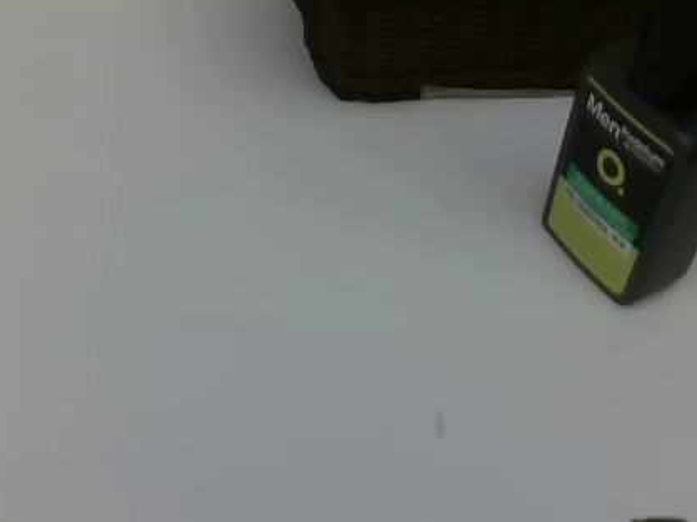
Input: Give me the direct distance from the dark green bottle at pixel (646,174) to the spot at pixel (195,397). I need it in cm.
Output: 19 cm.
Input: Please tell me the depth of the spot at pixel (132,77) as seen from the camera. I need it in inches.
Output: 21 in.
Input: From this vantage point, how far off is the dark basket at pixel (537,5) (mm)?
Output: 477 mm.
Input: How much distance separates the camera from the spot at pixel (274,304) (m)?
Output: 0.44 m.
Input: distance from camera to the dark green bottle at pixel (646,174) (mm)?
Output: 388 mm.
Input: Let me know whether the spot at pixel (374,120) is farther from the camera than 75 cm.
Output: No.
